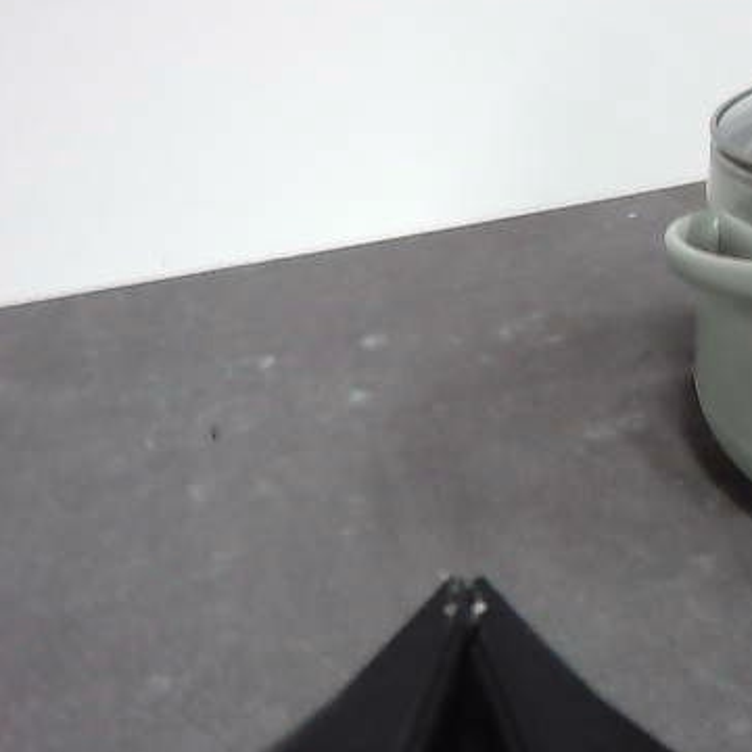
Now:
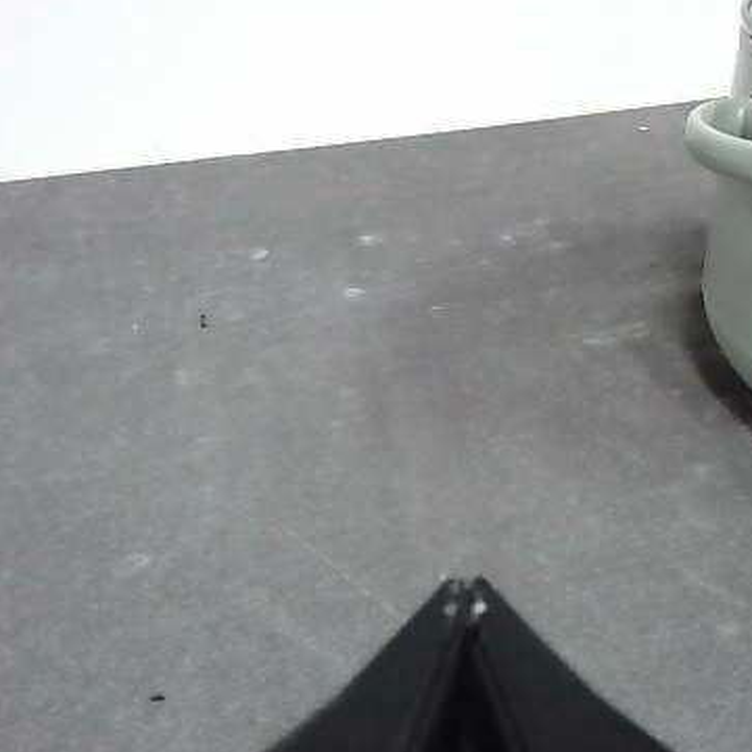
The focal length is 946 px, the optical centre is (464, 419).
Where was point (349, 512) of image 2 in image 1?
[363, 623]
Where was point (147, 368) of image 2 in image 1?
[162, 485]
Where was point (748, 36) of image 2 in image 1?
[718, 152]
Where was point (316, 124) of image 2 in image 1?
[316, 230]
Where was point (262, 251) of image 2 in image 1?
[269, 359]
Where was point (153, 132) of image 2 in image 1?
[161, 247]
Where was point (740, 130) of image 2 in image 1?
[716, 241]
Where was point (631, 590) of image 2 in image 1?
[643, 690]
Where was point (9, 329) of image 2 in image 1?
[28, 451]
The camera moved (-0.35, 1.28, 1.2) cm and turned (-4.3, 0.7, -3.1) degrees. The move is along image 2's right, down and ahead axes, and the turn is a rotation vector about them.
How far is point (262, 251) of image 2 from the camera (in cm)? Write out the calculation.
Match in image 1: (269, 359)
Lens distortion: small
Without the rotation = (269, 359) rotated by (4.3, -0.7, 3.1) degrees = (261, 276)
Parallax in y = 276 - 251 = 25 px
Pixels from centre = 276 - 419 = -143 px
Depth = (focal length * move down - pixels from centre * move ahead) / parallax = (946 * 1.28 - (-143) * 1.2) / 25 = (1210.88 - (-171.6)) / 25 = 1382.48 / 25 = 55.3 cm
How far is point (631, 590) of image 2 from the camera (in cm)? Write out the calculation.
Match in image 1: (643, 690)
Lens distortion: small
Without the rotation = (643, 690) rotated by (4.3, -0.7, 3.1) degrees = (615, 623)
Parallax in y = 623 - 590 = 33 px
Pixels from centre = 623 - 419 = 204 px
Depth = (focal length * move down - pixels from centre * move ahead) / parallax = (946 * 1.28 - 204 * 1.2) / 33 = (1210.88 - 244.8) / 33 = 966.08 / 33 = 29.3 cm
